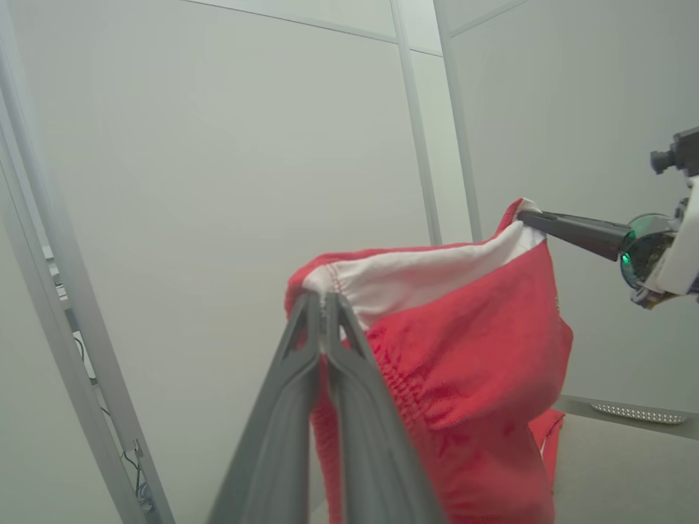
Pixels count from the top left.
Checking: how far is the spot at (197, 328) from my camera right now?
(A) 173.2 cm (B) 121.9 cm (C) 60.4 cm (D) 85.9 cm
(C) 60.4 cm
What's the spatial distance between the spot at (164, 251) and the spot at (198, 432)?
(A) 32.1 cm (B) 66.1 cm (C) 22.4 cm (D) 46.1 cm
(A) 32.1 cm
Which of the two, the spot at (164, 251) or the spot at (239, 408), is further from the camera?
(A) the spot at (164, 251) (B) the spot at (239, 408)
(B) the spot at (239, 408)
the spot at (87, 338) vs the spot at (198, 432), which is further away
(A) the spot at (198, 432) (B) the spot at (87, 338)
(A) the spot at (198, 432)
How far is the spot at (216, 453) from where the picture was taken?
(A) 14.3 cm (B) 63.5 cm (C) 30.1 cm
(B) 63.5 cm
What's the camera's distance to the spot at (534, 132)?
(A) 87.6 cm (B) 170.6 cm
(A) 87.6 cm
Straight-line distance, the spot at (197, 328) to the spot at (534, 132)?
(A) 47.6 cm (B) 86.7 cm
(B) 86.7 cm
